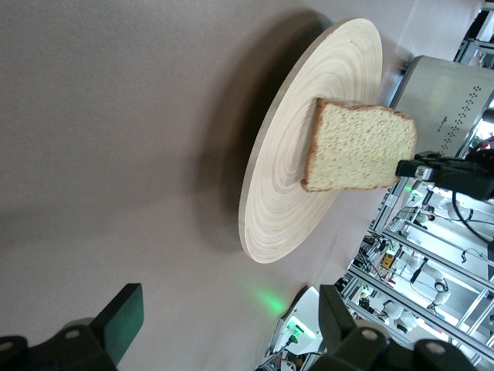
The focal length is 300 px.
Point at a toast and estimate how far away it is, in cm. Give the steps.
Pixel: (360, 147)
Edge pixels: (356, 189), (366, 105)
Size in pixels = sqrt((366 - 356)**2 + (189 - 105)**2) = 85 px
Physical size ~ 11.8 cm
Depth = focal length * physical size / size in pixels = 300 * 11.8 / 85 = 41.6 cm
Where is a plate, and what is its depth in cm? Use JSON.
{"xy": [294, 193], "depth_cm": 42.0}
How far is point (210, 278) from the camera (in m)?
0.376
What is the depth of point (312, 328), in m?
0.817
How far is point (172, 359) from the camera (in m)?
0.394
